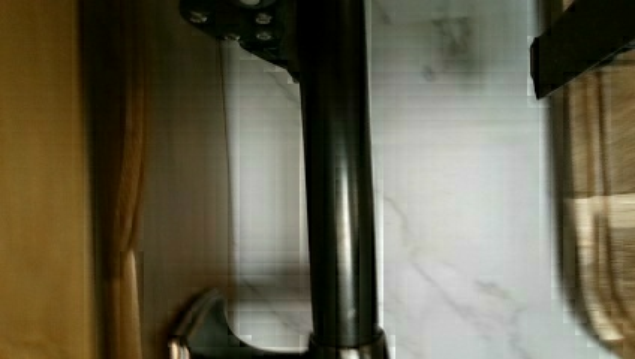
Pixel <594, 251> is 15 mm above the work surface.
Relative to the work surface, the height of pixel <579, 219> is 16 mm.
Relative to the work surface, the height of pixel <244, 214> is 0 mm.
